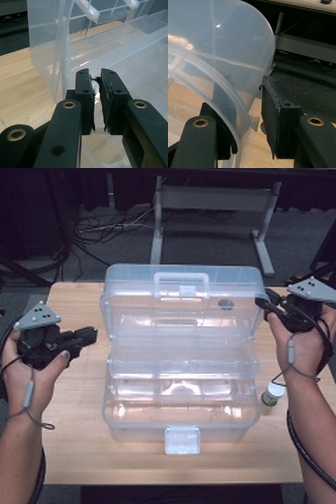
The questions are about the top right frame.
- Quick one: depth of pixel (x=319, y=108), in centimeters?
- ~155.0 centimeters
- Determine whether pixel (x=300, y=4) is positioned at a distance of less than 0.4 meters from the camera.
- no
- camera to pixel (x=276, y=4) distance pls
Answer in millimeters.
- ~1011 millimeters
